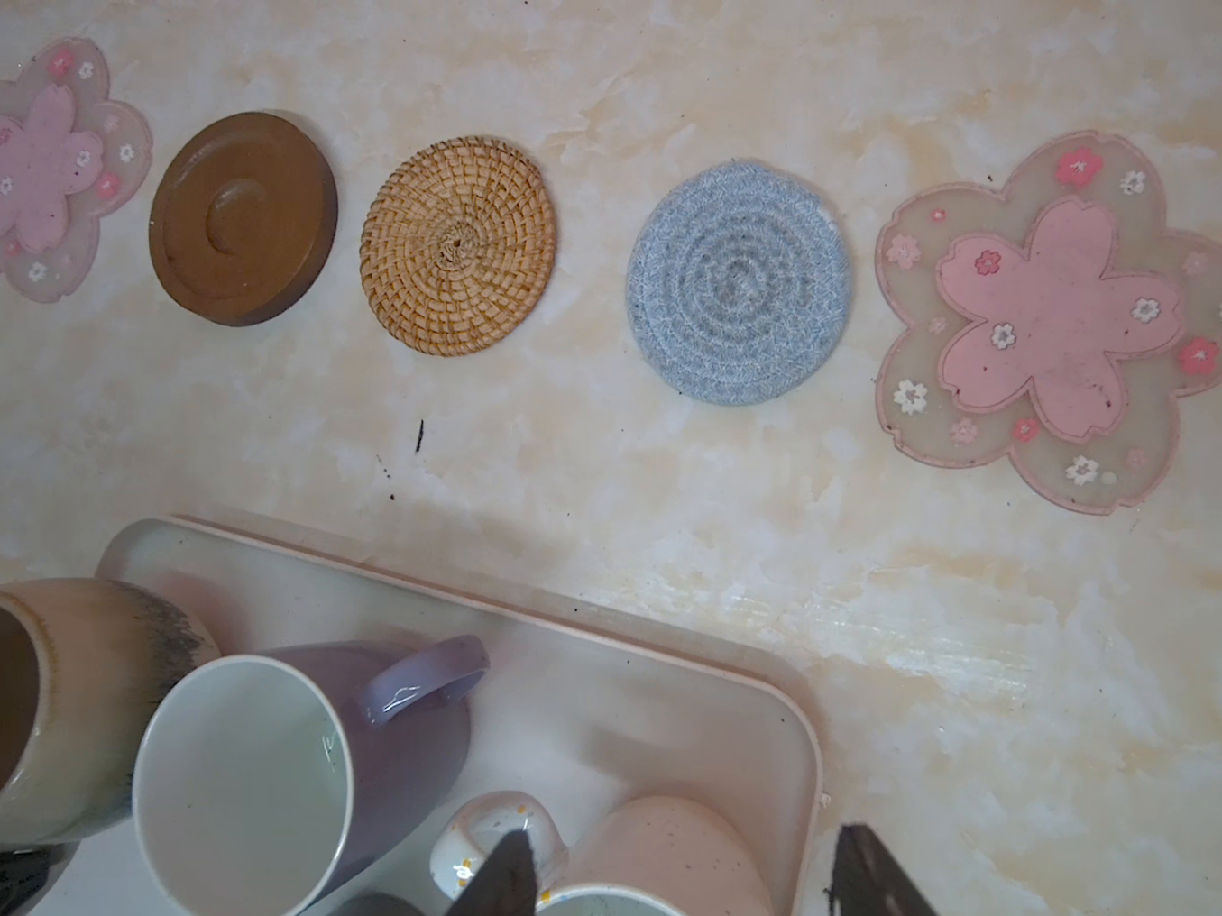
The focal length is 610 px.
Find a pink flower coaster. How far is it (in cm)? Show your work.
Location: (1075, 313)
Endpoints: (943, 465), (1153, 168)
Size in the image = √((1153 - 943)² + (465 - 168)²) = 364 px
Real size ≈ 15.0 cm
Distance = focal length · real size / size in the image = 610 · 15.0 / 364 = 25.1 cm
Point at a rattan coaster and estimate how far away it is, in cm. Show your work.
Location: (462, 215)
Endpoints: (457, 139), (457, 354)
Size in the image = 354 - 139 = 215 px
Real size ≈ 10.8 cm
Distance = focal length · real size / size in the image = 610 · 10.8 / 215 = 30.6 cm
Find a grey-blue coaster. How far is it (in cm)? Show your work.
Location: (739, 272)
Endpoints: (639, 346), (835, 224)
Size in the image = √((835 - 639)² + (346 - 224)²) = 231 px
Real size ≈ 10.4 cm
Distance = focal length · real size / size in the image = 610 · 10.4 / 231 = 27.5 cm
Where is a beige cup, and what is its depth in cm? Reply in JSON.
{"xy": [47, 696], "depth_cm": 21.8}
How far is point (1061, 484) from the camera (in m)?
0.254
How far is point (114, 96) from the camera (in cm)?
36.4
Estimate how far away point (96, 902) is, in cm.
30.7
